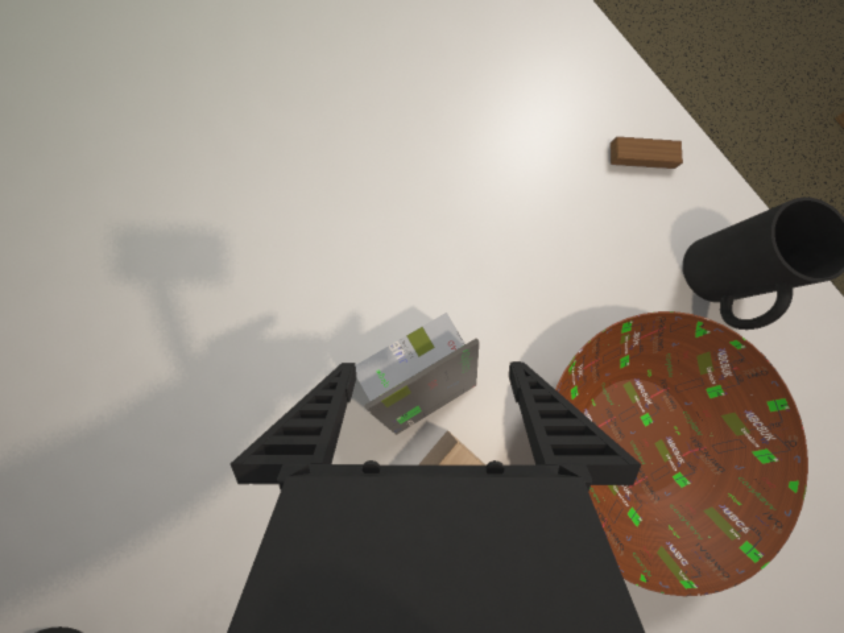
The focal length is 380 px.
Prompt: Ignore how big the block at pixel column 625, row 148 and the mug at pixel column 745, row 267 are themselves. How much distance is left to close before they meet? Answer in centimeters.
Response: Approx. 8.2 centimetres.

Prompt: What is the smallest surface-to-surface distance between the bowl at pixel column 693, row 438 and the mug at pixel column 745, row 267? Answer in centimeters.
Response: Approx. 1.6 centimetres.

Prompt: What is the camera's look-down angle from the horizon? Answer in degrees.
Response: Approx. 81°.

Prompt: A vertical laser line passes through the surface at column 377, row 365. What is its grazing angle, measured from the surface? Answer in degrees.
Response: Approx. 90°.

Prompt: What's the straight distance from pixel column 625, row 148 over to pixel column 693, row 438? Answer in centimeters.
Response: Approx. 30.3 centimetres.

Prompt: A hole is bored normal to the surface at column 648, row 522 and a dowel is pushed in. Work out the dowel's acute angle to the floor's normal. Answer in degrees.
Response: Approx. 40°.

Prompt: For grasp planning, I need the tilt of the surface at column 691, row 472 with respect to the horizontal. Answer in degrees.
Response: Approx. 38°.

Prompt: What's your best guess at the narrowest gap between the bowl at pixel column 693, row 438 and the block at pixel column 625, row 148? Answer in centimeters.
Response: Approx. 17.7 centimetres.

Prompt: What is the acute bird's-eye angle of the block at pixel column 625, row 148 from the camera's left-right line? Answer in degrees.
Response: Approx. 2°.

